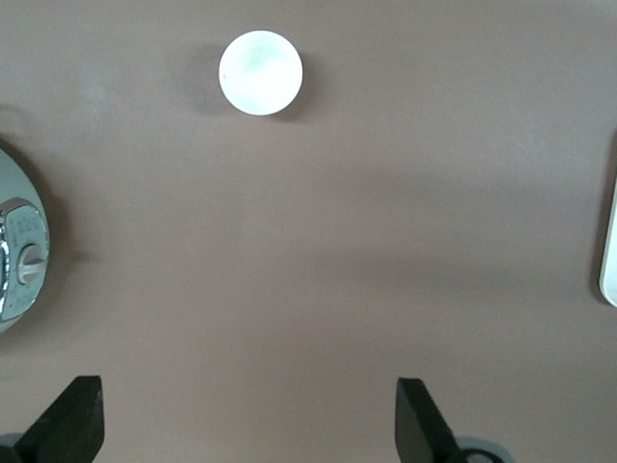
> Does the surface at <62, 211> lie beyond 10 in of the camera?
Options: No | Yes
Yes
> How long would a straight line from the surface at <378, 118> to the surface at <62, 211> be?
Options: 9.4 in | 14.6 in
14.6 in
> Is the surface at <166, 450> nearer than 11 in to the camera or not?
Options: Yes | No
No
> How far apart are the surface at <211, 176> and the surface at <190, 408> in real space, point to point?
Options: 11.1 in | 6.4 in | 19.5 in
11.1 in
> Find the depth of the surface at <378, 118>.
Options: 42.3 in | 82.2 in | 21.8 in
21.8 in
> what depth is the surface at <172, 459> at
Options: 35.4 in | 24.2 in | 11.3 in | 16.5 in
24.2 in
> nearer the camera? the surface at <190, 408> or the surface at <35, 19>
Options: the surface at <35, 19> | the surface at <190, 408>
the surface at <35, 19>
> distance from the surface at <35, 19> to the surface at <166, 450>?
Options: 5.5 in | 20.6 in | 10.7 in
20.6 in
